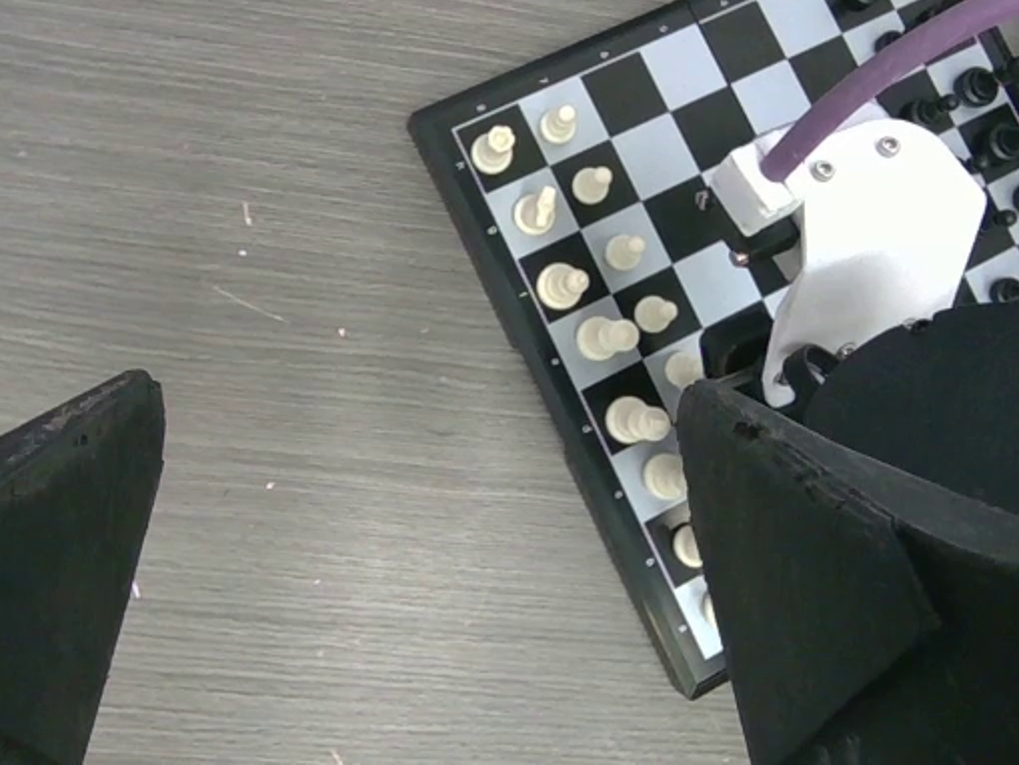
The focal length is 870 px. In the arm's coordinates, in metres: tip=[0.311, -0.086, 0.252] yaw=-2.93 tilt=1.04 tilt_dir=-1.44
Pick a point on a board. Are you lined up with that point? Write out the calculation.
Board: at (705, 73)
Going straight down, the gripper lands at: (355, 414)
Gap right in the image ≈ 0.158 m
Gap up in the image ≈ 0.155 m
Image right, in the arm's axes = (cos(yaw), sin(yaw)) = (cos(-2.93), sin(-2.93)) = (-0.978, -0.210)
Image up, in the arm's axes = (-sin(yaw), cos(yaw)) = (0.210, -0.978)
Move = gap right * image right + gap up * image up = 0.158 * (-0.978, -0.210) + 0.155 * (0.210, -0.978) = (-0.122, -0.185) m
Goal = tip + move = (0.311, -0.086) + (-0.122, -0.185) = (0.189, -0.271) m
Length of the move = sqrt((-0.122)^2 + (-0.185)^2) = 0.222 m
Lined up (within 0.02 m)? 0.222 >= 0.02, so no
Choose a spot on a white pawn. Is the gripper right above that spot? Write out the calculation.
White pawn: at (493, 149)
Going straight down, the gripper lands at: (355, 414)
Gap right in the image ≈ 0.054 m
Gap up in the image ≈ 0.108 m
Image right, in the arm's axes = (cos(yaw), sin(yaw)) = (cos(-2.93), sin(-2.93)) = (-0.978, -0.210)
Image up, in the arm's axes = (-sin(yaw), cos(yaw)) = (0.210, -0.978)
Move = gap right * image right + gap up * image up = 0.054 * (-0.978, -0.210) + 0.108 * (0.210, -0.978) = (-0.030, -0.117) m
Goal = tip + move = (0.311, -0.086) + (-0.030, -0.117) = (0.281, -0.203) m
Length of the move = sqrt((-0.030)^2 + (-0.117)^2) = 0.121 m
Lined up (within 0.02 m)? 0.121 >= 0.02, so no
